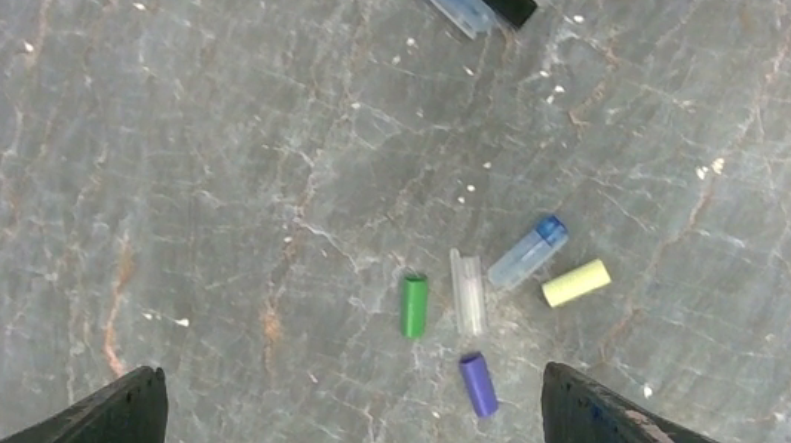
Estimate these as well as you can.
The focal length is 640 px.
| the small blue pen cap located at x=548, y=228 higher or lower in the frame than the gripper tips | higher |
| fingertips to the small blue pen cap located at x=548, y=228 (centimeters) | 18.5 |
